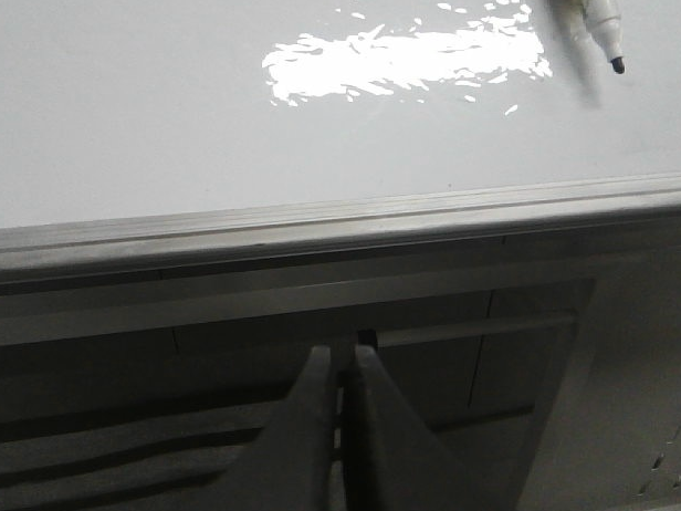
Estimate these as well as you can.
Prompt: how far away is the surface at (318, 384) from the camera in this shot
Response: 9.4 cm

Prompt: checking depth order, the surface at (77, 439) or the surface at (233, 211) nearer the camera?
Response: the surface at (233, 211)

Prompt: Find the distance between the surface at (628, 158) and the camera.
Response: 26.7 cm

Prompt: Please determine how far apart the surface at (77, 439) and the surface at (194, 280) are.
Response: 17.3 cm

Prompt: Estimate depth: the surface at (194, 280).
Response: 24.5 cm

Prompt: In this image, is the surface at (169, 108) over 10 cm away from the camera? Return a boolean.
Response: true

